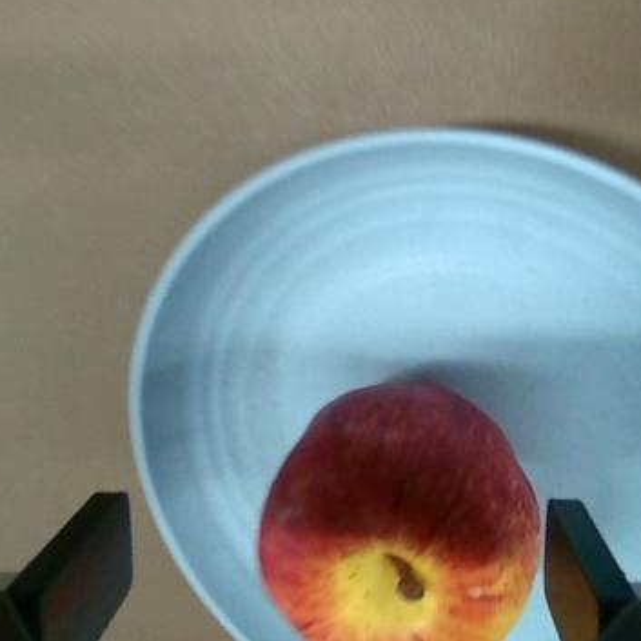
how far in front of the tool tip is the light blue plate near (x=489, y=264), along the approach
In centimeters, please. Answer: Approx. 3.7 centimeters.
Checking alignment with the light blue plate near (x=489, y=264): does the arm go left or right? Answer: The answer is right.
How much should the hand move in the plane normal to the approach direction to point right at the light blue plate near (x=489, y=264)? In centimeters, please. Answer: The gripper should go 4.0 centimeters to the right and 6.2 centimeters up.
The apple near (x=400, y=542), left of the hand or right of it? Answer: Looks like right.
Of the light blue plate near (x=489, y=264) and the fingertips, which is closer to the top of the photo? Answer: The light blue plate near (x=489, y=264) is closer to the top edge than the fingertips.
